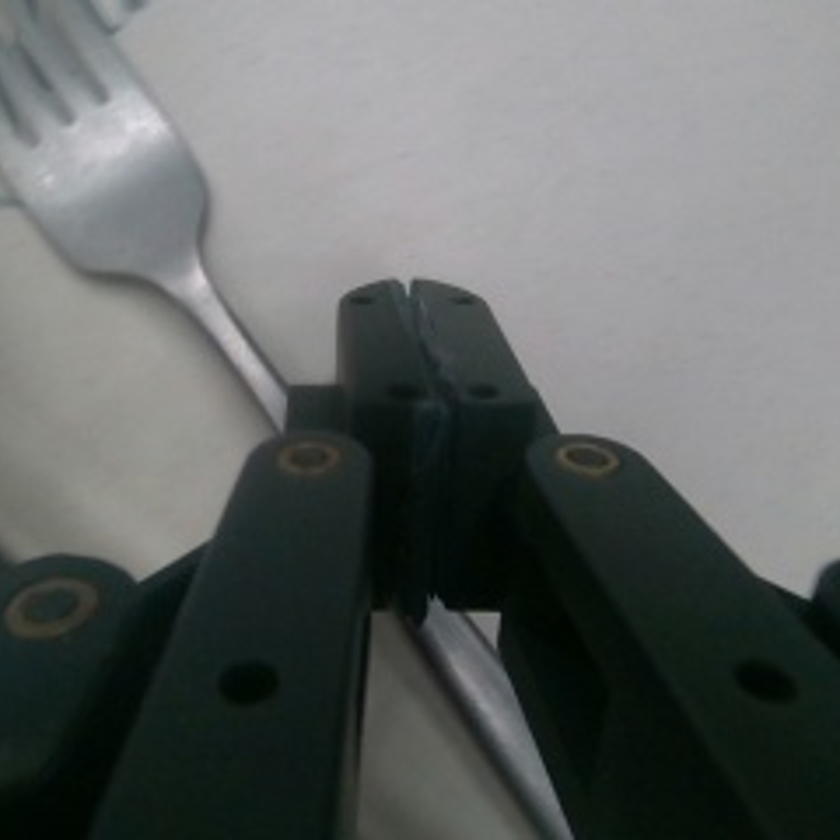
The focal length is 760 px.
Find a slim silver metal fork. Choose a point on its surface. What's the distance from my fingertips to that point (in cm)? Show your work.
Where the fingertips would meet: at (387, 387), depth ≈ 10.8 cm
Slim silver metal fork: at (57, 110), depth ≈ 11.2 cm
Ahead = object depth - fingertip depth = 11.2 - 10.8 = 0.4 cm
Right of the fingertips ≈ -4.9 cm
Down from the fingertips ≈ -4.1 cm
Distance = √(ahead² + right² + down²) = √(0.4² + (-4.9)² + (-4.1)²) = 6.4 cm
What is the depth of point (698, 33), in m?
0.129
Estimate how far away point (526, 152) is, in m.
0.123
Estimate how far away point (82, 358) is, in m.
0.110
